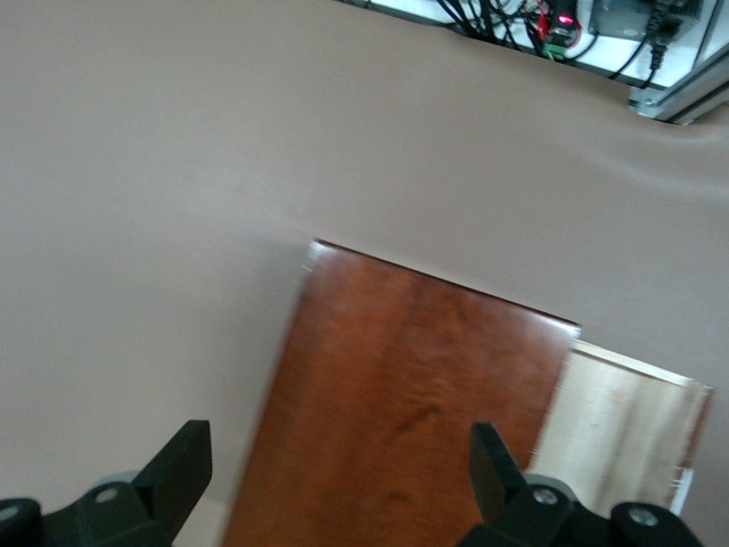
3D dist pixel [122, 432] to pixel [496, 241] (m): 0.62
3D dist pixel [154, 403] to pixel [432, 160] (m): 0.54
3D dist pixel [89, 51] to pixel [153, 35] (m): 0.11
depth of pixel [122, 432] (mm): 661
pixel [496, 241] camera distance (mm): 616
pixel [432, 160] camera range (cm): 63
